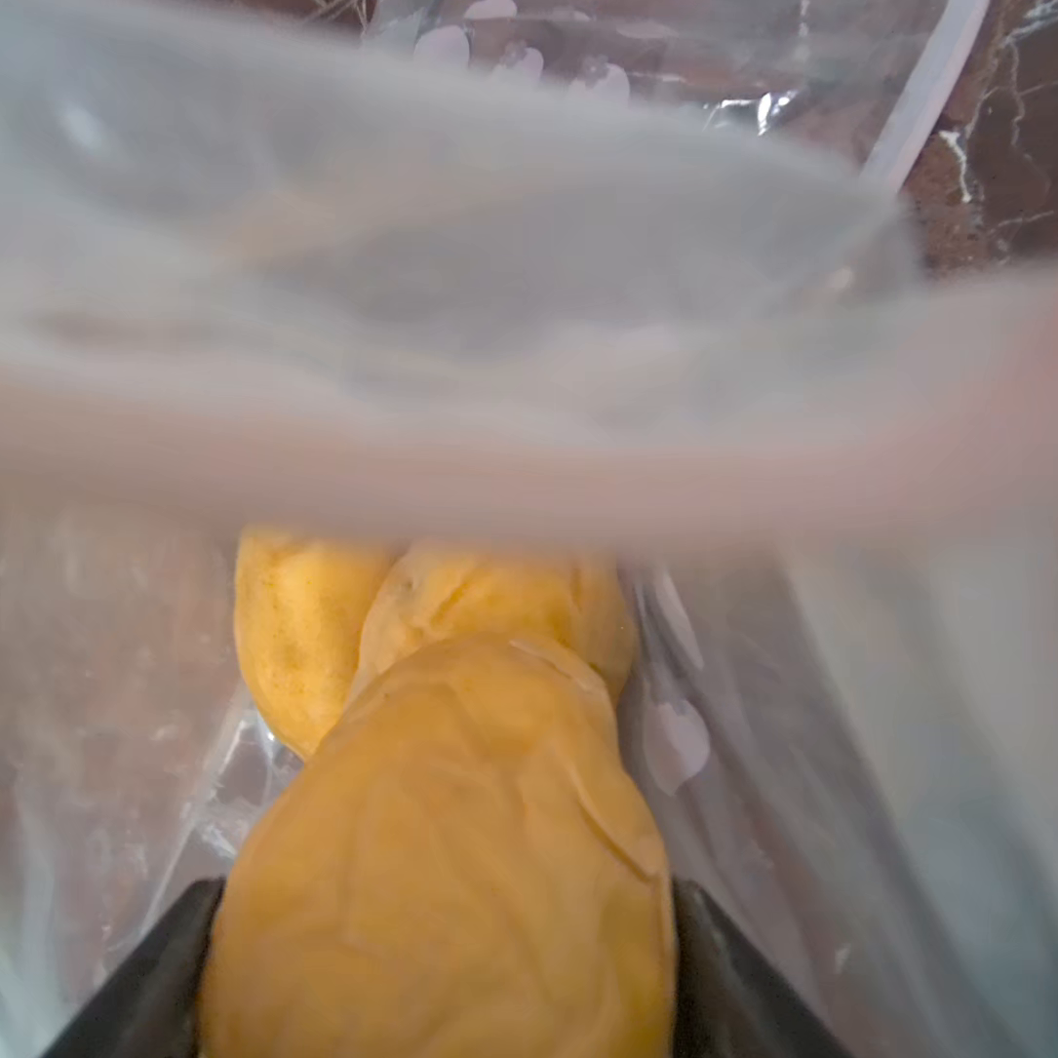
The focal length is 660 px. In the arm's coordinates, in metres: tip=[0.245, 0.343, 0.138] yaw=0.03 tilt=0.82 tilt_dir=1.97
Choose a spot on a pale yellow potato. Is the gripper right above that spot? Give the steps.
Pale yellow potato: pixel (444, 950)
Going straight down, the gripper lands at: (442, 910)
Offset right in the picture ≈ 0.010 m
Offset up in the picture ≈ 0.003 m
Picture right, in the arm's axes = (cos(yaw), sin(yaw)) = (cos(0.03), sin(0.03)) = (1.000, 0.030)
Picture up, in the arm's axes = (-sin(yaw), cos(yaw)) = (-0.030, 1.000)
Move = offset right · picture right + offset up · picture up = 0.010 · (1.000, 0.030) + 0.003 · (-0.030, 1.000) = (0.010, 0.003) m
New position = tip + move = (0.245, 0.343) + (0.010, 0.003) = (0.255, 0.346) m
Length of the move = √(0.010² + 0.003²) = 0.010 m
Lined up (within 0.02 m)? 0.010 < 0.02, so yes
